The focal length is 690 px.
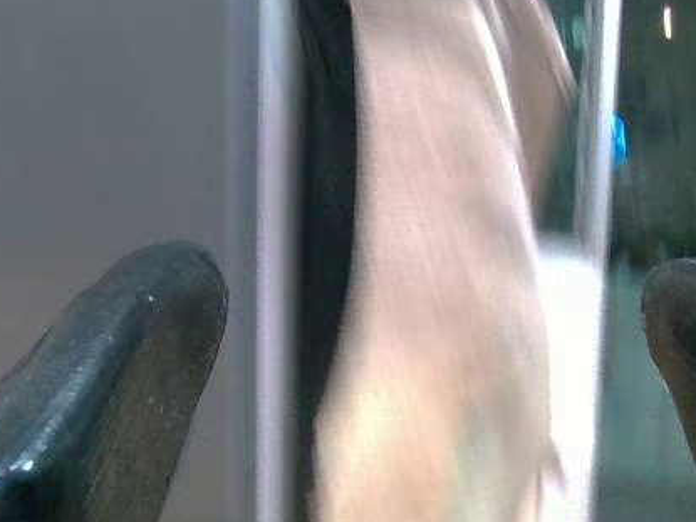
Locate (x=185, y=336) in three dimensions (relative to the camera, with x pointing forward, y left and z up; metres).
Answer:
(0.087, 0.020, -0.009)

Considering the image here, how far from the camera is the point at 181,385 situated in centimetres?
8.7

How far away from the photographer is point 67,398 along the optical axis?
0.065 m

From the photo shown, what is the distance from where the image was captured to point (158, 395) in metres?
0.078

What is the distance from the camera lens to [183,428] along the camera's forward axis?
0.092 meters

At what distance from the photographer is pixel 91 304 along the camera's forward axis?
7.8 cm

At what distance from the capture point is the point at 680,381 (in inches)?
3.60

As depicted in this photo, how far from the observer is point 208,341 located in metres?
0.096

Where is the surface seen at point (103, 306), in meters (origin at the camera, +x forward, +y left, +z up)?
(0.077, 0.027, -0.005)

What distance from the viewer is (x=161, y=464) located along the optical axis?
0.083 metres

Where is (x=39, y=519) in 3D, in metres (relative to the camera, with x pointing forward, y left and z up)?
(0.061, 0.026, -0.022)

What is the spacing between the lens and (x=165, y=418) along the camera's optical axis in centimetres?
8.1
